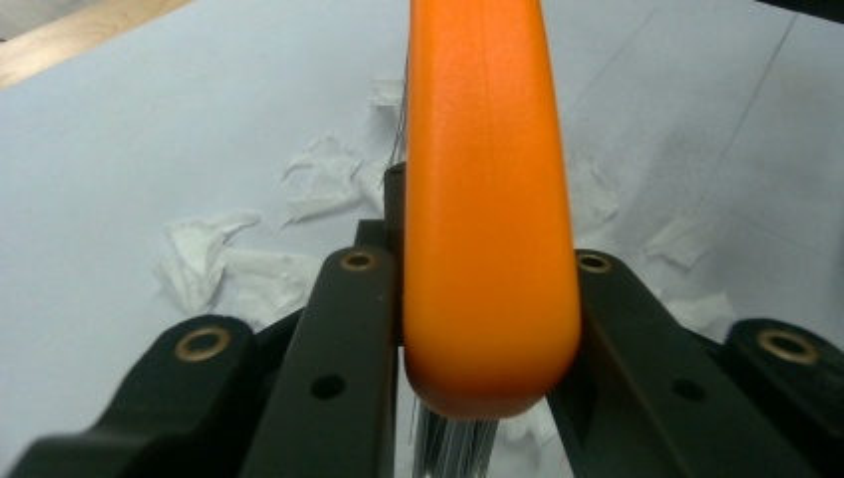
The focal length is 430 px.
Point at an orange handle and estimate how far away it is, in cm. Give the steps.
Location: (490, 275)
Edges: (407, 209), (566, 209)
Size in pixels = 566 - 407 = 159 px
Actual size ≈ 2.8 cm
Depth = focal length · actual size / size in pixels = 430 · 2.8 / 159 = 7.6 cm
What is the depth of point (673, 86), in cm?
29.4
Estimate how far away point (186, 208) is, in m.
0.227
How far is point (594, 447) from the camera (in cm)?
6.5
